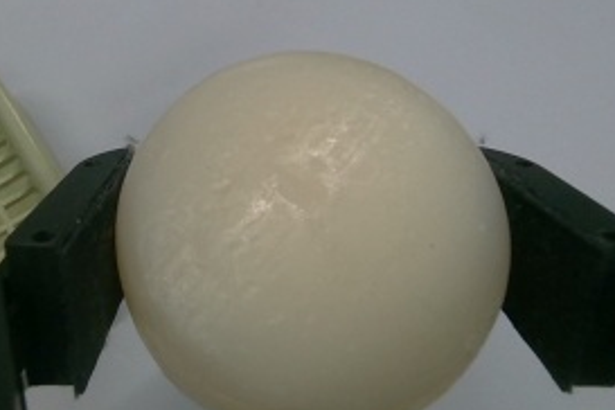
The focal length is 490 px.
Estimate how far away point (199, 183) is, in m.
0.074
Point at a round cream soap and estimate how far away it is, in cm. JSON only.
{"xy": [312, 235], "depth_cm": 6.8}
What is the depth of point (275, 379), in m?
0.064
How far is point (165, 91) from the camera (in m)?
0.234
